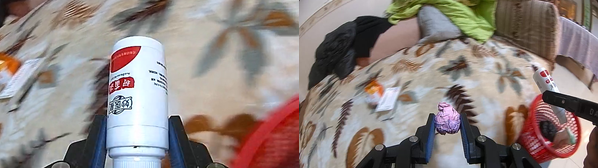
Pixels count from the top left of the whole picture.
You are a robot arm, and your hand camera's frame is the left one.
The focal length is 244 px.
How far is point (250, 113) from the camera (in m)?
0.21
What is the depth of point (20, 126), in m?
0.33
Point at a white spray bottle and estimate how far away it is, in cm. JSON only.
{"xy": [137, 94], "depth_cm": 10.8}
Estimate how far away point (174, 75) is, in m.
0.28
